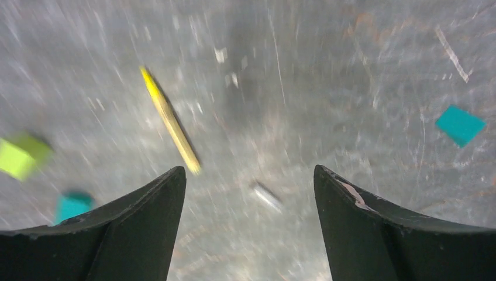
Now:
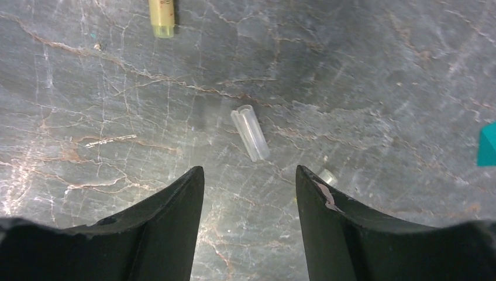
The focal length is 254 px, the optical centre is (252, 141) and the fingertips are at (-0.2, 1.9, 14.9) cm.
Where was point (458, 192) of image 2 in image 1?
[466, 174]
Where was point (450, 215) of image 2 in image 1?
[480, 194]
